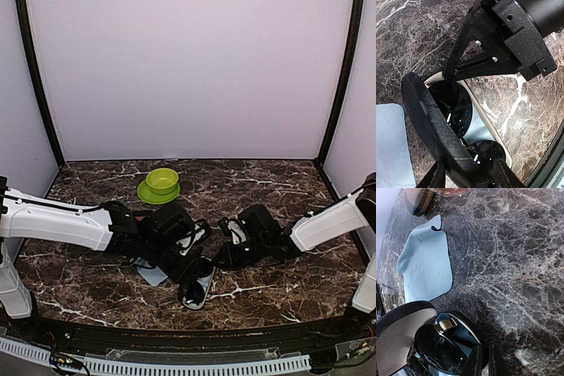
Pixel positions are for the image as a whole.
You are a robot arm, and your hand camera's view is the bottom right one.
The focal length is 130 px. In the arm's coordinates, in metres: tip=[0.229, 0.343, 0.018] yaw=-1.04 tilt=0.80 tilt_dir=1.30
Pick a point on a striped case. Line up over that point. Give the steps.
Striped case: at (422, 200)
Spot straight below the gripper: (485, 350)
Offset right in the image ≈ -0.098 m
Offset up in the image ≈ 0.176 m
Image right, in the arm's axes = (cos(yaw), sin(yaw)) = (cos(-1.04), sin(-1.04)) = (0.506, -0.862)
Image up, in the arm's axes = (-sin(yaw), cos(yaw)) = (0.862, 0.506)
Move = offset right · image right + offset up · image up = -0.098 · (0.506, -0.862) + 0.176 · (0.862, 0.506) = (0.102, 0.174) m
New position = tip + move = (0.229, 0.343) + (0.102, 0.174) = (0.331, 0.517) m
Distance to move = √(0.102² + 0.174²) = 0.202 m
Lined up before the move (within 0.02 m)? 0.202 ≥ 0.02, so no
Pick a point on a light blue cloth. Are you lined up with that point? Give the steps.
Light blue cloth: at (426, 266)
Spot straight below the gripper: (485, 350)
Offset right in the image ≈ -0.103 m
Offset up in the image ≈ 0.081 m
Image right, in the arm's axes = (cos(yaw), sin(yaw)) = (cos(-1.04), sin(-1.04)) = (0.506, -0.862)
Image up, in the arm's axes = (-sin(yaw), cos(yaw)) = (0.862, 0.506)
Move = offset right · image right + offset up · image up = -0.103 · (0.506, -0.862) + 0.081 · (0.862, 0.506) = (0.018, 0.130) m
New position = tip + move = (0.229, 0.343) + (0.018, 0.130) = (0.247, 0.473) m
Distance to move = √(0.018² + 0.130²) = 0.131 m
Lined up (within 0.02 m)? 0.131 ≥ 0.02, so no
